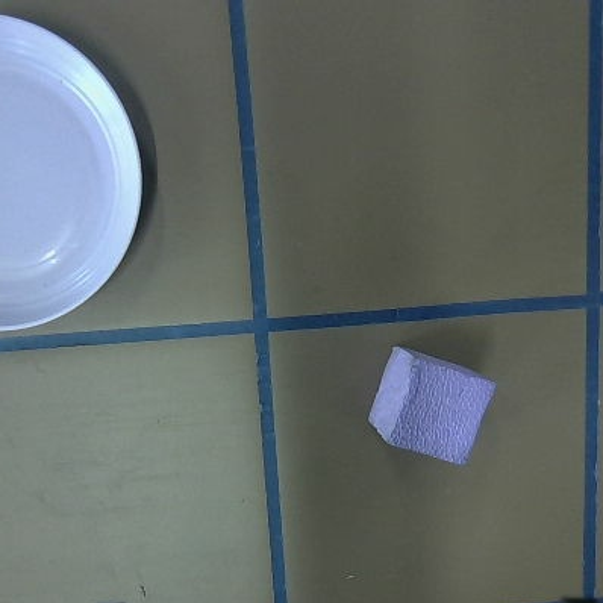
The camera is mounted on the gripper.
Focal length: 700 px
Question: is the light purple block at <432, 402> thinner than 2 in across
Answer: no

